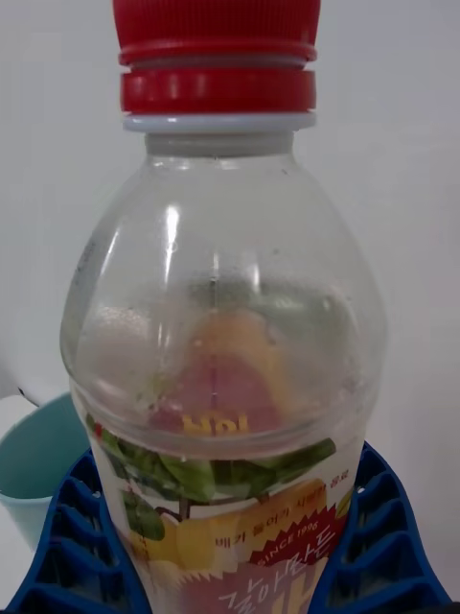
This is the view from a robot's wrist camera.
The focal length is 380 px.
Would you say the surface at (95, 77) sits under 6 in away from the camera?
Nope.
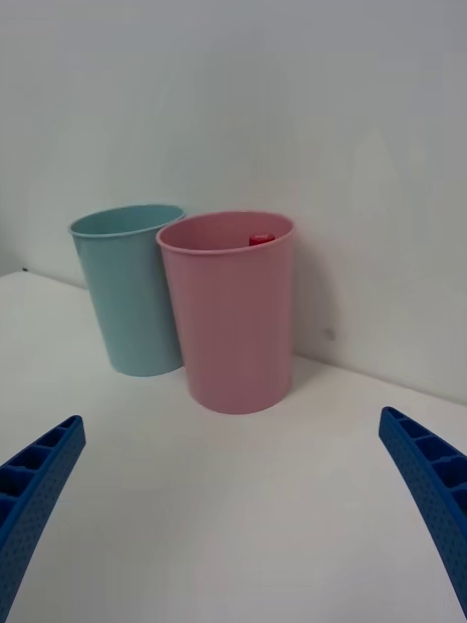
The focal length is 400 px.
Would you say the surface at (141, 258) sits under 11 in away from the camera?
Nope.
